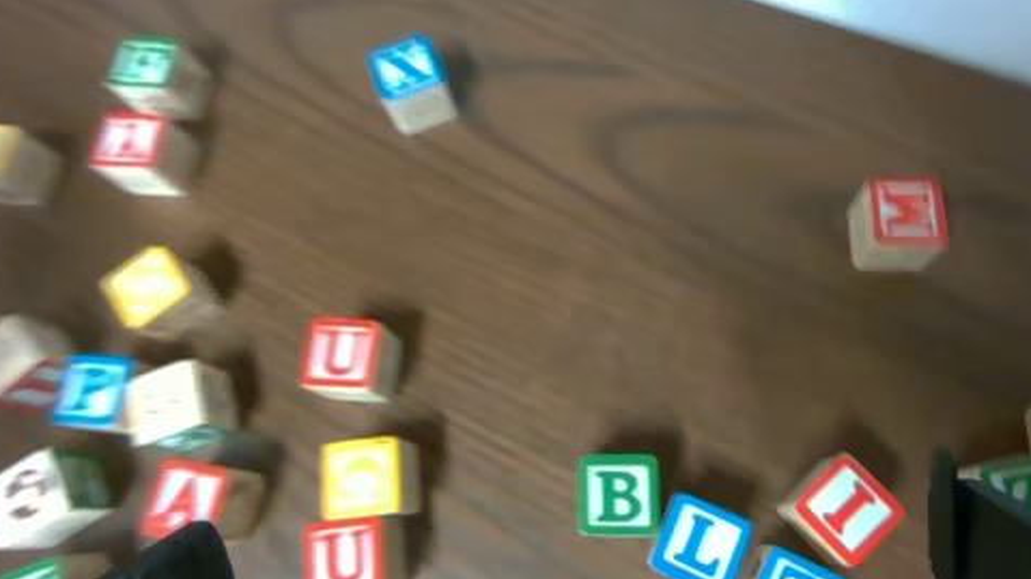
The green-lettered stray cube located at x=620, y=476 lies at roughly 26.8 centimeters from the camera.
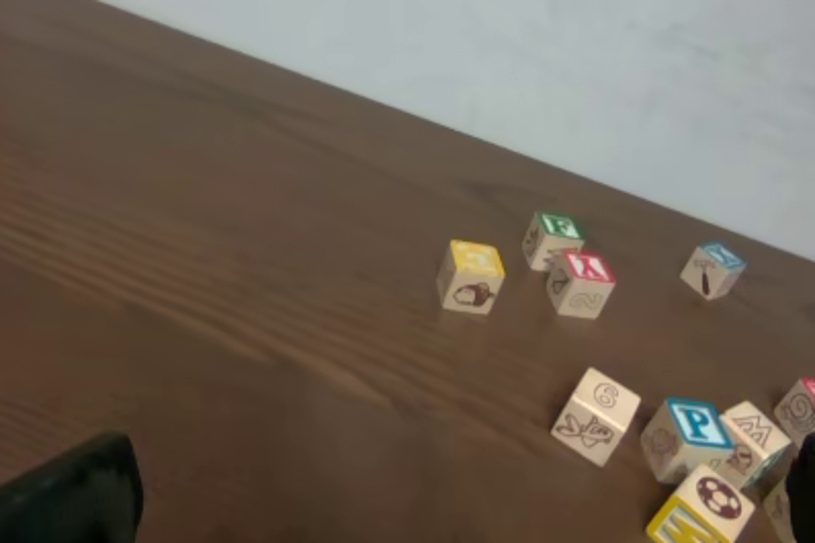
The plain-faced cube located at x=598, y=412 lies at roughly 31.6 centimeters from the camera.
